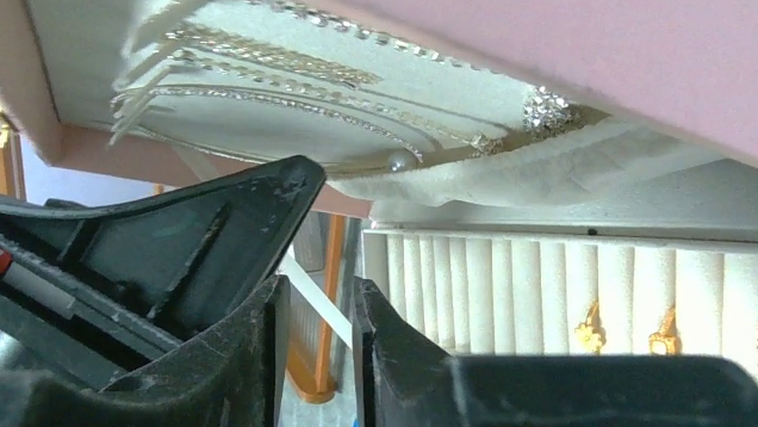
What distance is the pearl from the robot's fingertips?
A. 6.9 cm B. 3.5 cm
A. 6.9 cm

